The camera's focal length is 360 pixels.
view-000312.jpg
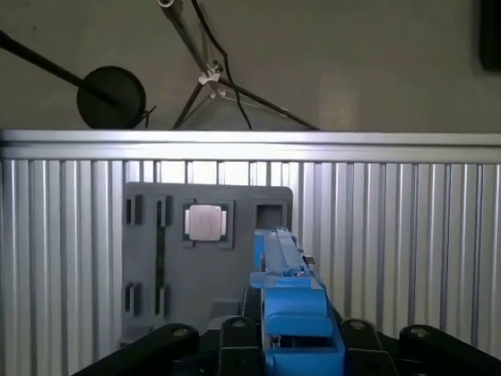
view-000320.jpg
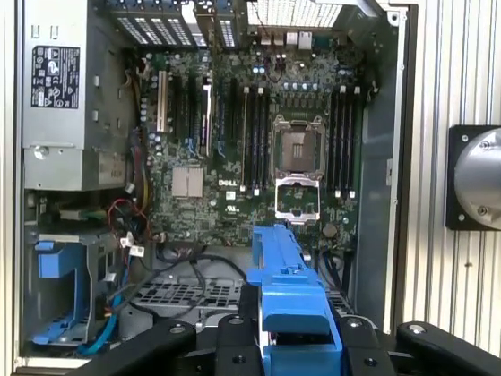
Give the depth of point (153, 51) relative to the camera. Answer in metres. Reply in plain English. Measured from the camera, point (153, 51) is 0.52 meters away.
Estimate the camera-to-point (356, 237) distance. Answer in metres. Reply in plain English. Relative to the camera, point (356, 237) sits at a depth of 0.52 meters.
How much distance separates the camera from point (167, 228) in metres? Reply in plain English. Point (167, 228) sits 0.53 meters from the camera.
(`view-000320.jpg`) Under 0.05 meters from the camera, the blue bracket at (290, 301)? no
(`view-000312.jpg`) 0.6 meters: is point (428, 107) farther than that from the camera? yes
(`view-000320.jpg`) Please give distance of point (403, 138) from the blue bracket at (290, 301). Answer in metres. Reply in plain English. Between point (403, 138) and the blue bracket at (290, 301), the distance is 0.31 meters.
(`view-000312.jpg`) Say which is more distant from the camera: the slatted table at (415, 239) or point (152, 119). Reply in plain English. Of the two, the slatted table at (415, 239) and point (152, 119), the farther is point (152, 119).
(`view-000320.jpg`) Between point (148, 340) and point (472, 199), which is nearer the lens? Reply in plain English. In the depth comparison of point (472, 199) and point (148, 340), the closer one is point (148, 340).
